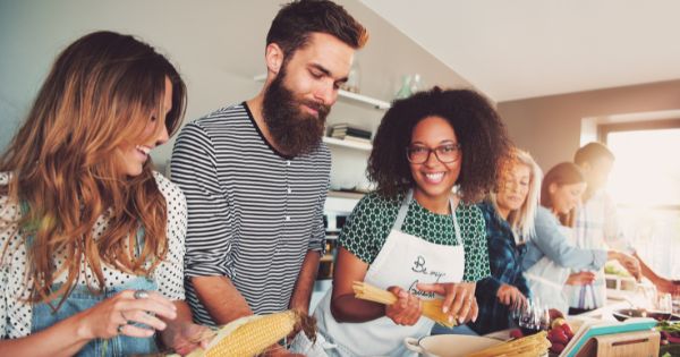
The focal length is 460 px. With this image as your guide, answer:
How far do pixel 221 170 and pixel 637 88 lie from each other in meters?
5.38

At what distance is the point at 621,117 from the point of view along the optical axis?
17.9 ft

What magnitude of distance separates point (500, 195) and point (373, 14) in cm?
269

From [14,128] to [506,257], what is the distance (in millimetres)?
2443

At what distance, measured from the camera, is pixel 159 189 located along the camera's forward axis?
3.72 feet

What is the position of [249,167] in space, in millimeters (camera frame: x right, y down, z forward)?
(-266, -34, 1374)

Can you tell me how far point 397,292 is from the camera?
110 cm

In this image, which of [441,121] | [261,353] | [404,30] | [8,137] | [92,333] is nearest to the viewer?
[92,333]

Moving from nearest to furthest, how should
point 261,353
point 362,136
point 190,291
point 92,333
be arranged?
point 92,333 → point 261,353 → point 190,291 → point 362,136

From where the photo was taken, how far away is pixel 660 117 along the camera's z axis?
17.5 ft

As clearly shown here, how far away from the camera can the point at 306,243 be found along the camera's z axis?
1.58 meters

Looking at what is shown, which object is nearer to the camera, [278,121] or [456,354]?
[456,354]

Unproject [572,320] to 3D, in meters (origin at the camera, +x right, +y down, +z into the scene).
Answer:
(0.89, 0.54, 1.79)

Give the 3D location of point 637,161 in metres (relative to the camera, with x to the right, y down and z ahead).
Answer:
(3.66, -0.21, 5.72)

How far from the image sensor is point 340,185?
164 inches

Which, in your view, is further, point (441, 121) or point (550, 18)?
point (550, 18)

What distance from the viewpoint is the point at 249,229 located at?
137cm

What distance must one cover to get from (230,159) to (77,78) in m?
0.48

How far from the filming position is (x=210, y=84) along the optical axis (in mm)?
3174

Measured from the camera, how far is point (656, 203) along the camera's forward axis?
5426 millimetres

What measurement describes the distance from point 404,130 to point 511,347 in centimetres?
90

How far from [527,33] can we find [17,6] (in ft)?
13.2
